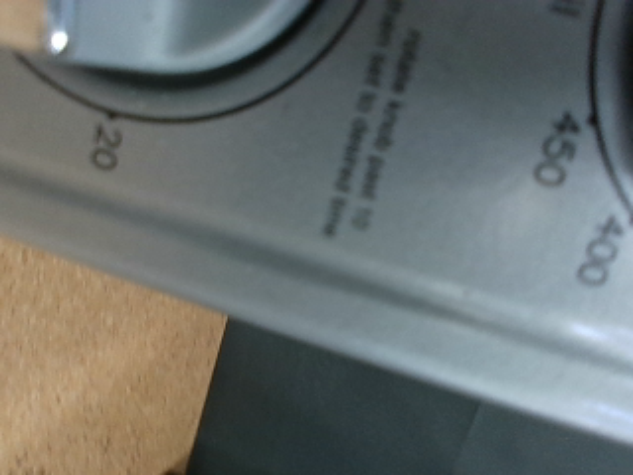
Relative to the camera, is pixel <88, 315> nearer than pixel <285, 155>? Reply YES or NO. NO.
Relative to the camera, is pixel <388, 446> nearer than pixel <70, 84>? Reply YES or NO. NO.
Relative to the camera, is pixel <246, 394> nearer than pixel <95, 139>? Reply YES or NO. NO.
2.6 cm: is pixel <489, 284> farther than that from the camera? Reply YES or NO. YES.
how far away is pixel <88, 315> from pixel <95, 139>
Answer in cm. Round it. About 24 cm.
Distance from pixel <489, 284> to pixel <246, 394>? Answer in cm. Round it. About 44 cm.
